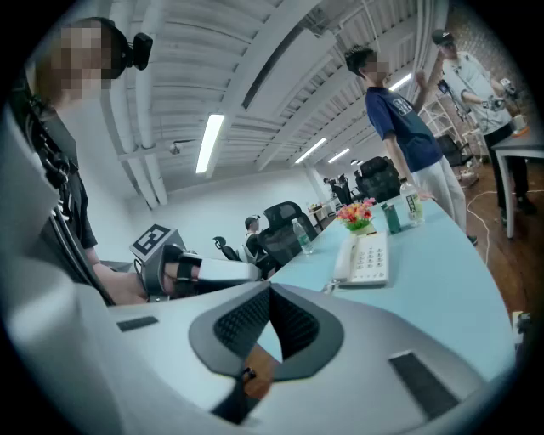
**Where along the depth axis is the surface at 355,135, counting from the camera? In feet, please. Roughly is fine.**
13

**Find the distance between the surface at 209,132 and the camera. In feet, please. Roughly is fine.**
5

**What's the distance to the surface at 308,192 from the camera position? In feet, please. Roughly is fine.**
15

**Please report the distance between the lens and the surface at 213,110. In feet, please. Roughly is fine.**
5

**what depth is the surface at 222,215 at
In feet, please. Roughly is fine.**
10

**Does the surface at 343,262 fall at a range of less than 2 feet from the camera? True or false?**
True

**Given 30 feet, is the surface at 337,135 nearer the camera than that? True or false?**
True

